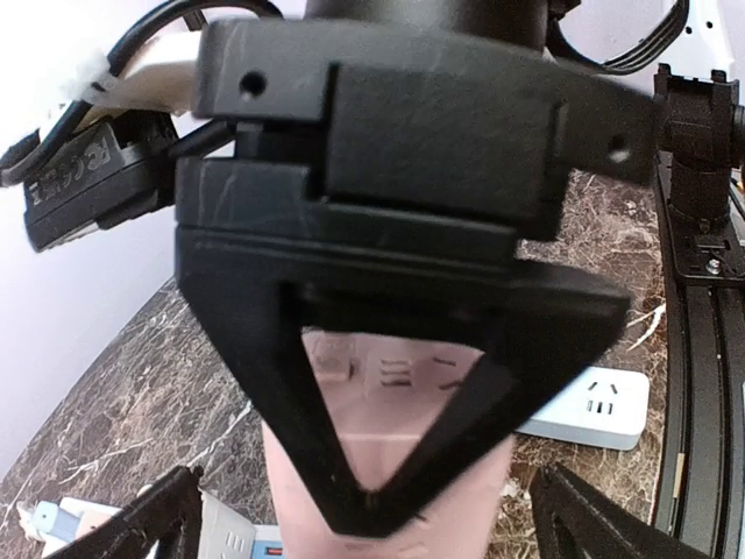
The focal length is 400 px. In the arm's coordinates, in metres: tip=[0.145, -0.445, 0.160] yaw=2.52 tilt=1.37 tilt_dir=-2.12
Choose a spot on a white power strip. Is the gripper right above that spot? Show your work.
White power strip: pixel (598, 410)
Where the gripper would land: (372, 492)
Error right in the picture ~ 0.098 m
Error up in the picture ~ 0.071 m
Picture right, in the arm's axes = (cos(yaw), sin(yaw)) = (cos(2.52), sin(2.52)) = (-0.813, 0.582)
Picture up, in the arm's axes = (-sin(yaw), cos(yaw)) = (-0.582, -0.813)
Move = error right * picture right + error up * picture up = 0.098 * (-0.813, 0.582) + 0.071 * (-0.582, -0.813) = (-0.121, -0.001) m
Target = tip + move = (0.145, -0.445) + (-0.121, -0.001) = (0.024, -0.446) m
Length of the move = sqrt((-0.121)**2 + (-0.001)**2) = 0.121 m
Lined up (within 0.02 m)? 0.121 >= 0.02, so no
